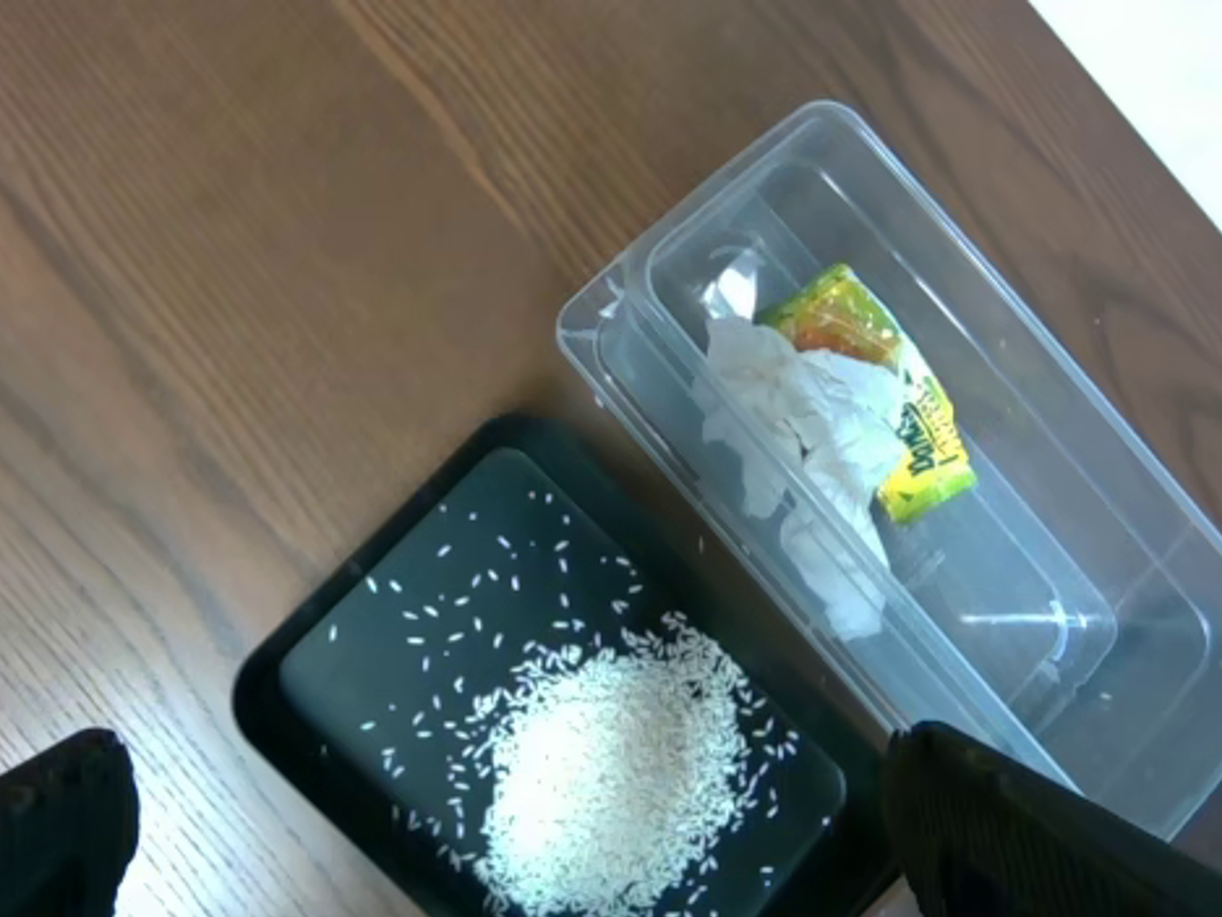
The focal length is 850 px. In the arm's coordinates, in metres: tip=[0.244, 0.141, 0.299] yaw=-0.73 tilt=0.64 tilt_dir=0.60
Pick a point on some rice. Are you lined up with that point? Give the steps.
Rice: at (609, 766)
Where the gripper would land if lowered straight down: (381, 648)
Offset right in the image ≈ 0.109 m
Offset up in the image ≈ -0.054 m
Image right, in the arm's axes = (cos(yaw), sin(yaw)) = (cos(-0.73), sin(-0.73)) = (0.745, -0.667)
Image up, in the arm's axes = (-sin(yaw), cos(yaw)) = (0.667, 0.745)
Move = offset right × image right + offset up × image up = 0.109 × (0.745, -0.667) + (-0.054) × (0.667, 0.745) = (0.045, -0.113) m
Goal = tip + move = (0.244, 0.141) + (0.045, -0.113) = (0.289, 0.028) m
Distance to move = √(0.045² + (-0.113)²) = 0.122 m
Lined up (within 0.02 m)? 0.122 ≥ 0.02, so no
